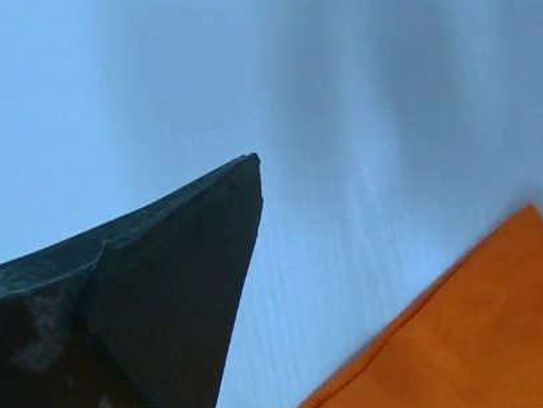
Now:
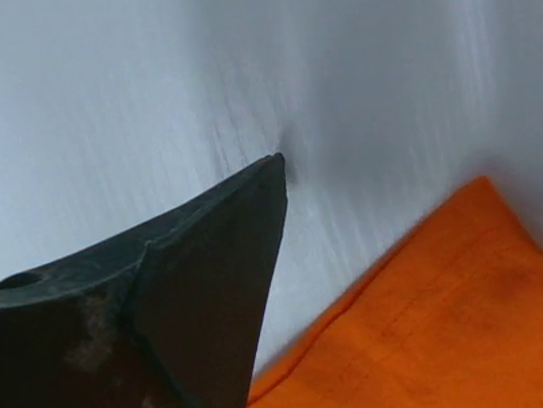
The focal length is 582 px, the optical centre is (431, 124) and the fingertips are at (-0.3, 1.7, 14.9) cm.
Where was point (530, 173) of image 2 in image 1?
out of view
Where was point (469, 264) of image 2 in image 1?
[517, 279]
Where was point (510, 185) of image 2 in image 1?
out of view
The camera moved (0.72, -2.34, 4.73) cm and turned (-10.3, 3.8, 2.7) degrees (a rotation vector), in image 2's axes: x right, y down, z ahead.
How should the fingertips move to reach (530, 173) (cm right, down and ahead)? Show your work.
In image 1: out of view, so can't triangulate
Depth by eye ≈ 15.5 cm
Right of the camera = (x − centre x) × depth ÷ focal length = (530 − 431) × 15.5 ÷ 582 = 2.6 cm
Down from the camera = (y − centre y) × depth ÷ focal length = (173 − 124) × 15.5 ÷ 582 = 1.3 cm
From the fingertips = (right, down, depth) − fingertips = (2.6, 1.3, 15.5) − (-0.3, 1.7, 14.9) = (2.9, -0.4, 0.6) cm
Between the fingers? maybe
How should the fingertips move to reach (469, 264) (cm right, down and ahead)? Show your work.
In image 1: (517, 279)
Lens distortion: small
Corrected for the turn = (517, 279) rotated by (10.3, -3.8, -2.7) degrees = (480, 167)
Parallax in y = 167 − 264 = -97 px
Pixels from centre = 167 − 124 = 43 px
Depth = (focal length × move down − pixels from centre × move ahead) ÷ parallax = (582 × (-2.34) − 43 × 4.73) ÷ (-97) = (-1361.88 − 203.39) ÷ (-97) = -1565.27 ÷ (-97) = 16.1 cm
Right of the camera = (x − centre x) × depth ÷ focal length = (469 − 431) × 16.1 ÷ 582 = 1.1 cm
Down from the camera = (y − centre y) × depth ÷ focal length = (264 − 124) × 16.1 ÷ 582 = 3.9 cm
From the fingertips = (right, down, depth) − fingertips = (1.1, 3.9, 16.1) − (-0.3, 1.7, 14.9) = (1.4, 2.2, 1.2) cm
Between the fingers? no
